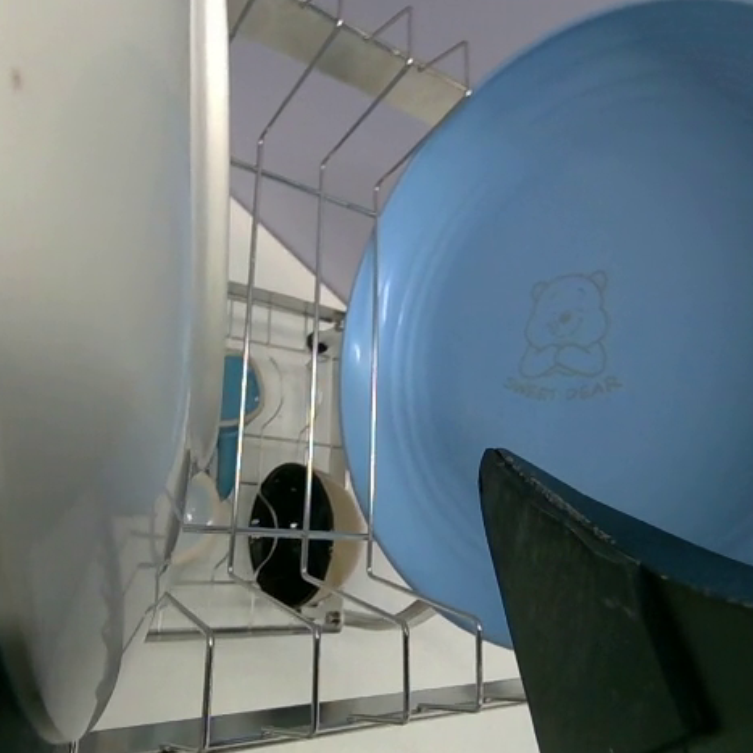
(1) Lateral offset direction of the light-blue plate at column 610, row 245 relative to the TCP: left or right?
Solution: right
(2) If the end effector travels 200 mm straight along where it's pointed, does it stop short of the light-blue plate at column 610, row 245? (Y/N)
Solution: N.
